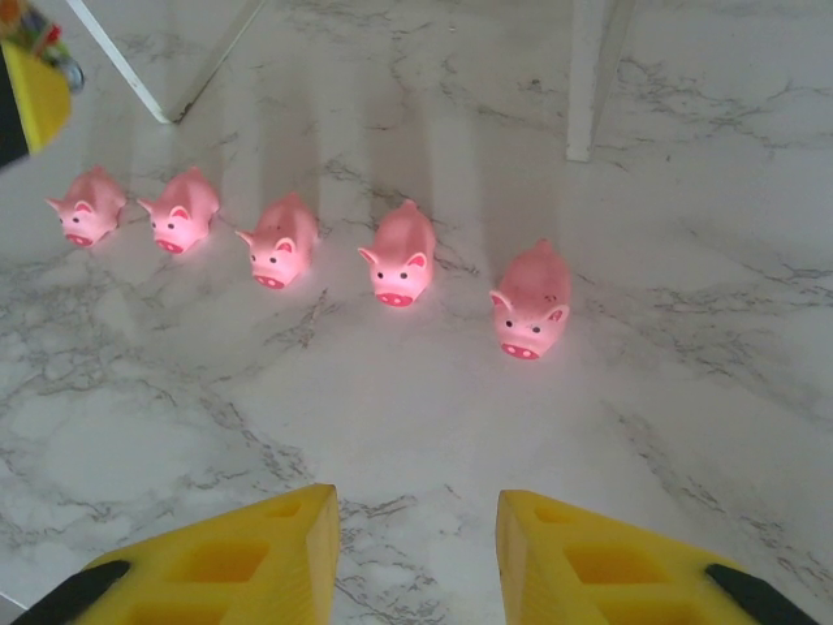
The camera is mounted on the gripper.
select one, left or right: which side of the pink pig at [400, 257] is the pink toy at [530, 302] on in the picture?
A) left B) right
=> B
Along the gripper's pointing axis, does a displacement of 7.1 centimetres bring the fingertips beyond the plane level with the pink pig?
A) No B) Yes
=> A
